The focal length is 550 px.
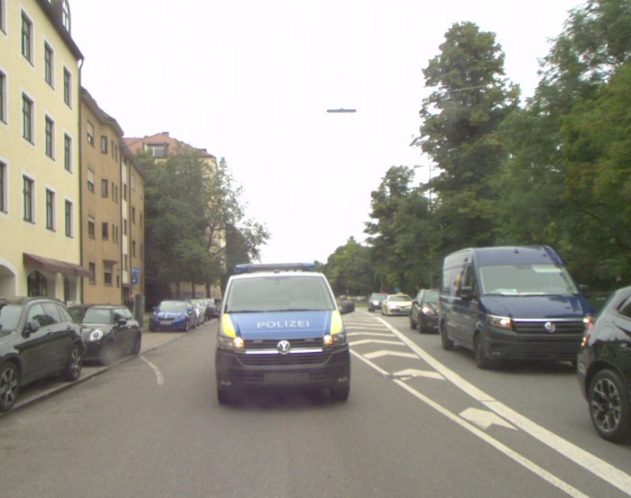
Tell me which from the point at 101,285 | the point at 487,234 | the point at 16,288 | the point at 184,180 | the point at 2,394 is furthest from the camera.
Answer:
the point at 184,180

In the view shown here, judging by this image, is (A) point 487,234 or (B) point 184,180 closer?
(A) point 487,234

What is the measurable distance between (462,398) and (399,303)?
89.4 ft

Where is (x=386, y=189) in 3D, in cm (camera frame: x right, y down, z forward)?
(761, -657, 6519)

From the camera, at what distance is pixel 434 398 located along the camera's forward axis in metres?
8.58

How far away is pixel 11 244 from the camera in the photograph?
19491mm

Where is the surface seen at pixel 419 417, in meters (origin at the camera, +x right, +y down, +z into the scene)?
(1.32, 2.22, 7.23)

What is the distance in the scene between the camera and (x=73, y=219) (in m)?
27.5

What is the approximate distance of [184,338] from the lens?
834 inches

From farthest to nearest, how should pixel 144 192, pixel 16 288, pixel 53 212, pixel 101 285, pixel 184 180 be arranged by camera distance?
1. pixel 184 180
2. pixel 144 192
3. pixel 101 285
4. pixel 53 212
5. pixel 16 288

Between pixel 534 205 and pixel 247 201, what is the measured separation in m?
37.8

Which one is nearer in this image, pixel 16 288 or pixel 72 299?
pixel 16 288

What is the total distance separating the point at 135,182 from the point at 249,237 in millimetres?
16928

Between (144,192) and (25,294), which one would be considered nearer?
(25,294)

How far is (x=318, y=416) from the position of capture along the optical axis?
23.7ft

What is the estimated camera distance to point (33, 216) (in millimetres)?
22170

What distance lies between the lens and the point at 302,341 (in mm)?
7212

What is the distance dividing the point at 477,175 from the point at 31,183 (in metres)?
30.1

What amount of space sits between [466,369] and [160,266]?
4844cm

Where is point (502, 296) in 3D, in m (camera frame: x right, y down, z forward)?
(3.68, 1.00, 11.59)

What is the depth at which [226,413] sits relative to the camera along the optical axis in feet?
24.4

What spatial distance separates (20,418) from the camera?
23.8 feet

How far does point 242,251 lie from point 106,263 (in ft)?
80.1
